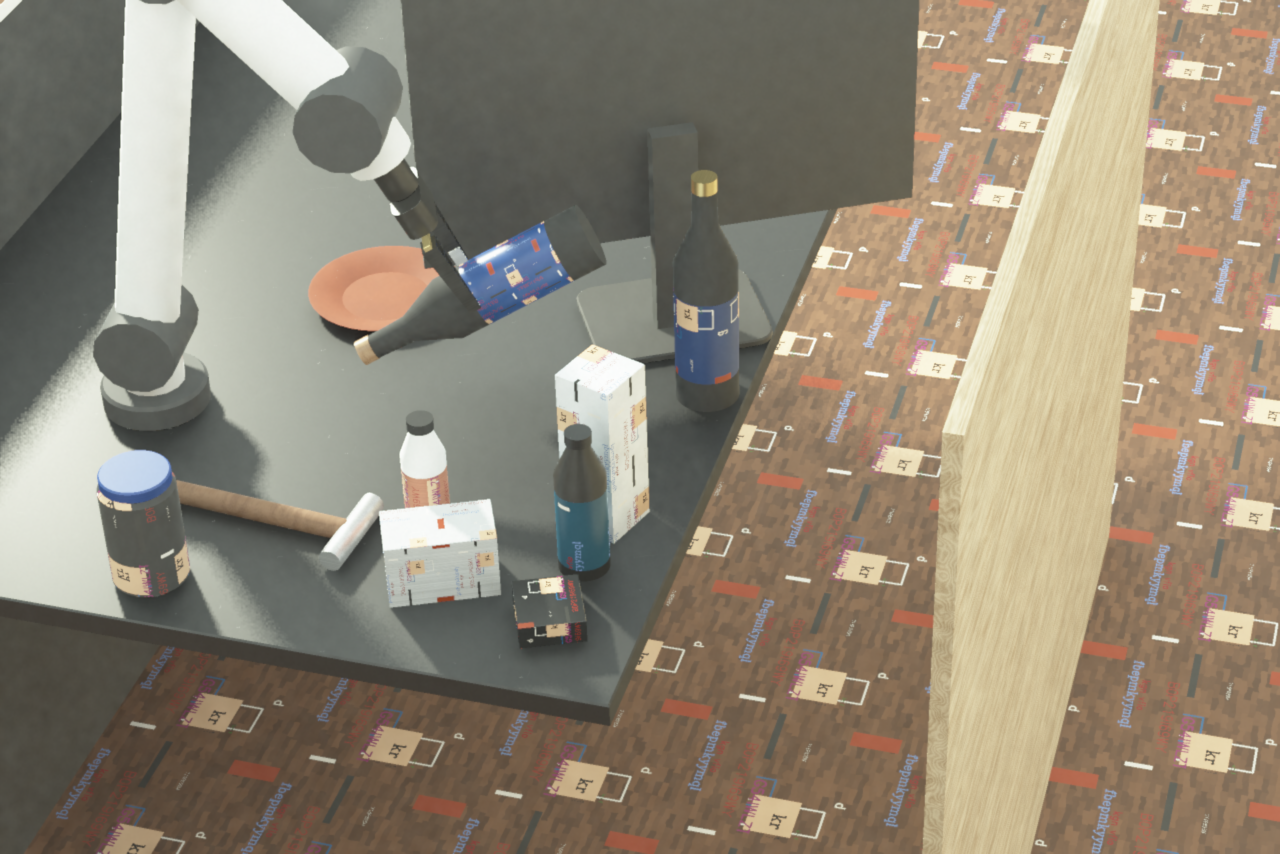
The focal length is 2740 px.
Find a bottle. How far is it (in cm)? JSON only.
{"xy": [581, 507], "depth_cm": 293.4}
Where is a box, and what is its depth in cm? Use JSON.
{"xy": [614, 426], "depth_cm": 296.0}
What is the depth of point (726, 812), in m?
3.933
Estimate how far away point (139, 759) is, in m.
4.057
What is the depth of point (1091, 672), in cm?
415.3
